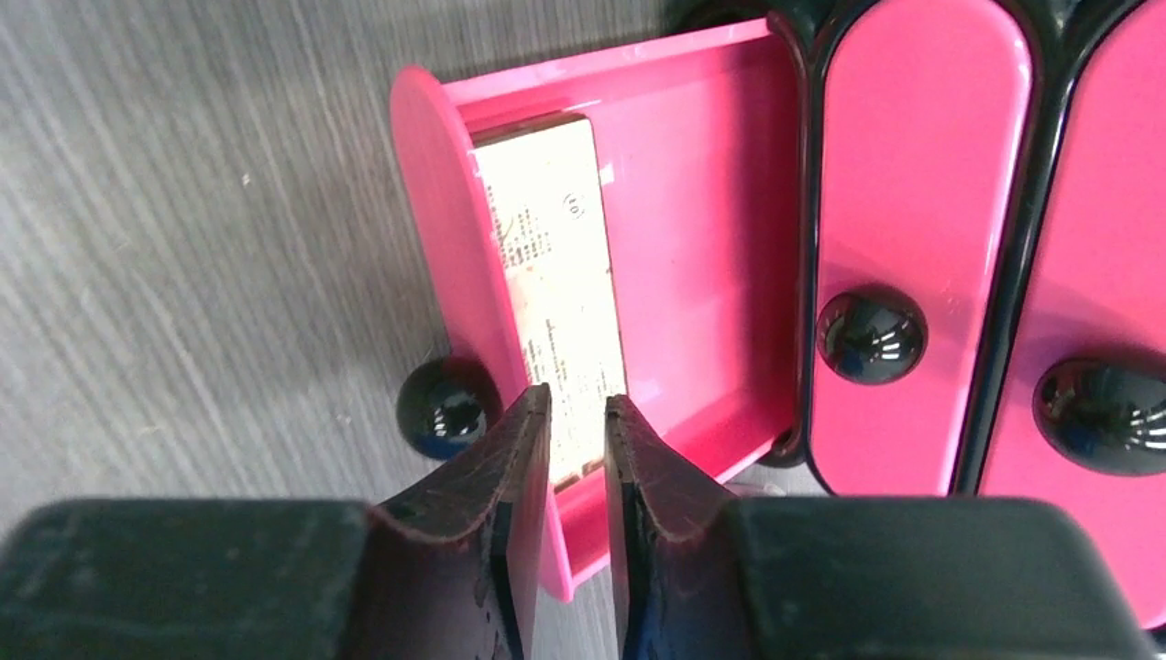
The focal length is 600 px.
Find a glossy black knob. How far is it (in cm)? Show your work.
Pixel: (1099, 402)
Endpoints: (1100, 362), (1100, 470)
Size in the image = 470 − 362 = 108 px
Physical size ≈ 2.5 cm
Depth = focal length × physical size ÷ size in the image = 600 × 2.5 ÷ 108 = 13.9 cm
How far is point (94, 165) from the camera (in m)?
0.124
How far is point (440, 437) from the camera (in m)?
0.164
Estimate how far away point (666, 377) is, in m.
0.251
